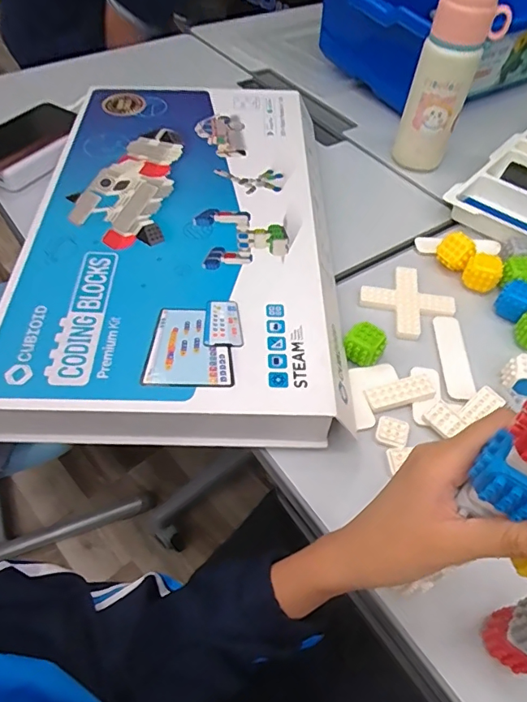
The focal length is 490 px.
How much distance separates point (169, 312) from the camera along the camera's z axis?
1.466ft

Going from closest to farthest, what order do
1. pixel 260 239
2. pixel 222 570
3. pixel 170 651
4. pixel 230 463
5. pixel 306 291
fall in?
1. pixel 170 651
2. pixel 222 570
3. pixel 306 291
4. pixel 260 239
5. pixel 230 463

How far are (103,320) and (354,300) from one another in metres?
0.271

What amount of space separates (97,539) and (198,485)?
0.829 ft

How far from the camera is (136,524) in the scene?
3.185ft

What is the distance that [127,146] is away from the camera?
2.065 ft

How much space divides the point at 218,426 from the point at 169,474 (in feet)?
2.316

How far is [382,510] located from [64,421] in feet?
0.853

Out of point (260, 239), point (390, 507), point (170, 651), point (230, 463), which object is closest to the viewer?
point (390, 507)

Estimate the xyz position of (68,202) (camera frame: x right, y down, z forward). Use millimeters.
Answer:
(-211, -159, 535)

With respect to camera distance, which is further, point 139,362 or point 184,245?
point 184,245

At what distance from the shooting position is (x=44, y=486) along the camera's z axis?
0.951 m

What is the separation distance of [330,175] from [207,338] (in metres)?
0.476

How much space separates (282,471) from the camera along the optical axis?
42.4cm

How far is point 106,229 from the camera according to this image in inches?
20.35

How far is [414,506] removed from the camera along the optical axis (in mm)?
252

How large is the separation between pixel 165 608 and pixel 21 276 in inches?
12.95

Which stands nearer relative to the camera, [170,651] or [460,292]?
[170,651]

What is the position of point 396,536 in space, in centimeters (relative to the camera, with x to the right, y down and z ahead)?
(7.2, 10.0, 25.6)

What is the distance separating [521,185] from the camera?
0.681 metres

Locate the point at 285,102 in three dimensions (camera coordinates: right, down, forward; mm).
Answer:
(30, -348, 719)

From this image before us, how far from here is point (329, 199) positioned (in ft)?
2.693
